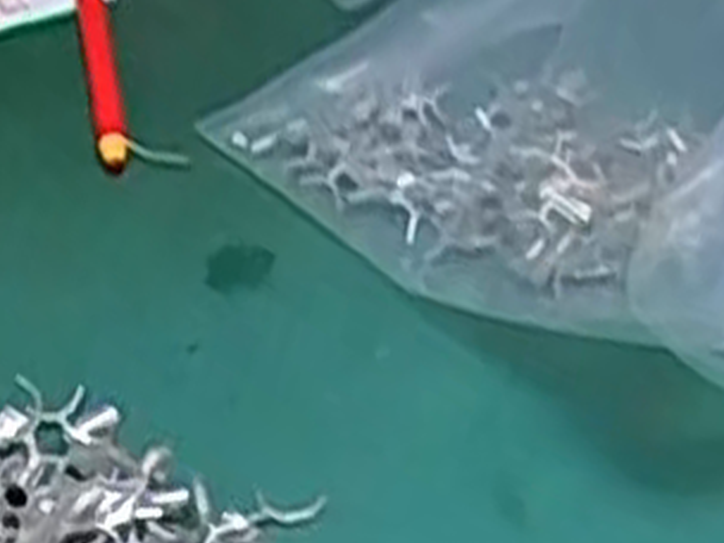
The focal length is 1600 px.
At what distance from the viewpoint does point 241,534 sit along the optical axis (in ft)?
1.272

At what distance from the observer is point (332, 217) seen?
0.487 meters

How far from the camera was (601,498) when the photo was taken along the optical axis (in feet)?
1.318

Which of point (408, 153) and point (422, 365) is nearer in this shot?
point (422, 365)

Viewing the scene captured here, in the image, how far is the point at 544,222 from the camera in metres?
0.469

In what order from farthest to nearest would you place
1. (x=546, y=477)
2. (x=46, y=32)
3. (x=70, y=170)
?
(x=46, y=32)
(x=70, y=170)
(x=546, y=477)

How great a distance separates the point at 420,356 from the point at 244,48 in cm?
16.1

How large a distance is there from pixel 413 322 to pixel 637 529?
92 millimetres

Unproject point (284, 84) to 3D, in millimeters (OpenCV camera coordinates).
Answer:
(-25, -61, 532)

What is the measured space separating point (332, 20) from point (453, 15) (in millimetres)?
46

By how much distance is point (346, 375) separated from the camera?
44.2 centimetres

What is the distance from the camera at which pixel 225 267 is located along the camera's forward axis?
1.565ft

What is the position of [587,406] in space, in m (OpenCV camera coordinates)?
(0.059, 0.035, 0.418)

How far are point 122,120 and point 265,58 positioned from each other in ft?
0.200

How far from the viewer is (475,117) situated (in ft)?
1.658

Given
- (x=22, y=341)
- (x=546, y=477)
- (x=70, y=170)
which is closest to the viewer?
(x=546, y=477)

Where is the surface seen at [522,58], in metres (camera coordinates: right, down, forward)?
(0.051, -0.068, 0.516)

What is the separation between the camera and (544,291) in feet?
1.459

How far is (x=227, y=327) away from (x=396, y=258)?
5.4 cm

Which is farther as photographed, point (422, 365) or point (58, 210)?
point (58, 210)

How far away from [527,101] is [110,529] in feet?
0.694

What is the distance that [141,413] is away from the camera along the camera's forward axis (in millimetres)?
427

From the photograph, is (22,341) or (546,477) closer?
(546,477)
